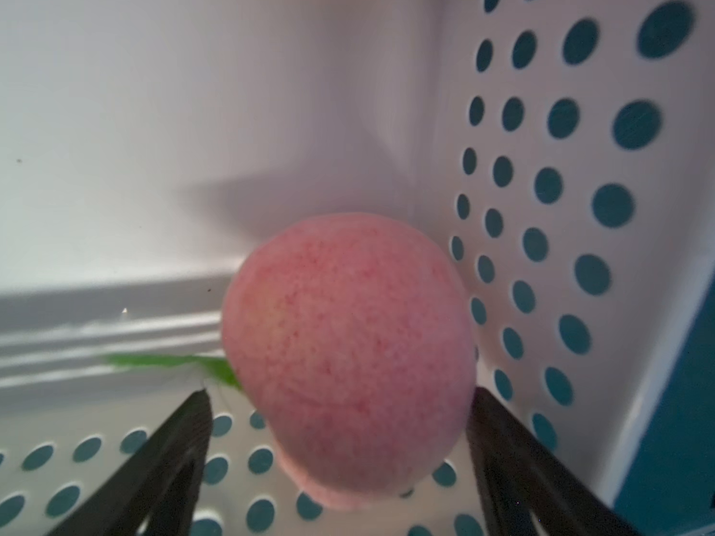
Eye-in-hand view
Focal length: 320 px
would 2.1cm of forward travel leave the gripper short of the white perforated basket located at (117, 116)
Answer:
Yes.
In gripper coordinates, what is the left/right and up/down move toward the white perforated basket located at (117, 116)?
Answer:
Left 6.6cm, up 7.3cm.
